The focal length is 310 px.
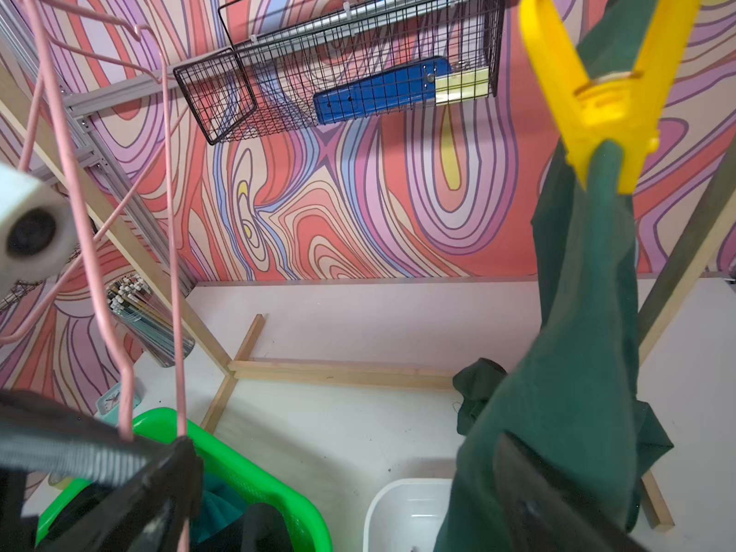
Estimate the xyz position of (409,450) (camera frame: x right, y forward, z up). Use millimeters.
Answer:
(57, 443, -230)

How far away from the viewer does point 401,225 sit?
65.2cm

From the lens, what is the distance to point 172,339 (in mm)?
621

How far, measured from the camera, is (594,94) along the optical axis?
0.07 metres

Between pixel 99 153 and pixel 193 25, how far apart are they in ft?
1.20

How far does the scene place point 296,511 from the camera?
0.33 meters

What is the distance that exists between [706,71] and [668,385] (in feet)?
1.25

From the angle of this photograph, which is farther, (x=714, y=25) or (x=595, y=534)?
(x=714, y=25)

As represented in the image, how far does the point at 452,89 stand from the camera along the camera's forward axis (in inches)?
12.64

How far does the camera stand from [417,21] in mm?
434

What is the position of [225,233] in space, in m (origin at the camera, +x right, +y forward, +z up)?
(-0.363, 0.758, 0.100)

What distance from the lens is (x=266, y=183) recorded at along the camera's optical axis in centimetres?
65.1

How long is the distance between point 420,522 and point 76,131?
0.90 metres

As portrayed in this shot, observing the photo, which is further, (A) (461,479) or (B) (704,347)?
(B) (704,347)

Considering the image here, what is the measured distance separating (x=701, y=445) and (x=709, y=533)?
9.2 cm

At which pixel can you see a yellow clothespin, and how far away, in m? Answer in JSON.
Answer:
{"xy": [603, 95], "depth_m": 0.072}

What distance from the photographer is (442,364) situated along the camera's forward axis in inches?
20.95

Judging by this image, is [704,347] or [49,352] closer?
[704,347]
